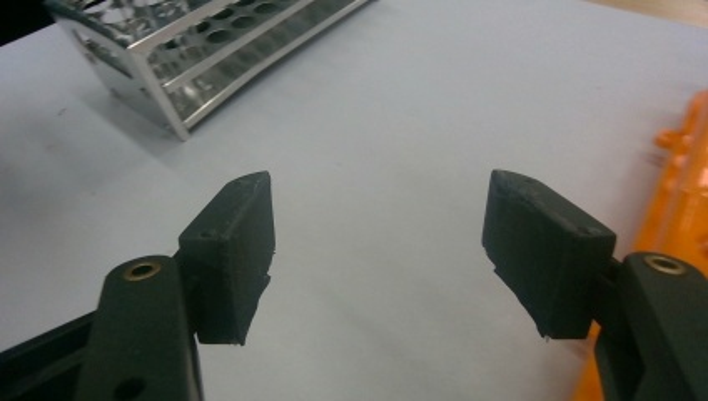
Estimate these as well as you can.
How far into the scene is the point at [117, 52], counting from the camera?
21.2cm.
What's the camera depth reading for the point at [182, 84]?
23.7cm from the camera.
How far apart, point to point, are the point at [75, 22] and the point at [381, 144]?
~20.6cm
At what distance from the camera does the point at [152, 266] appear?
That's 7.0cm.
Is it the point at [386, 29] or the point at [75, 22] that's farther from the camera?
The point at [386, 29] is further.
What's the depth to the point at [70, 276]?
Roughly 20.1cm from the viewpoint.
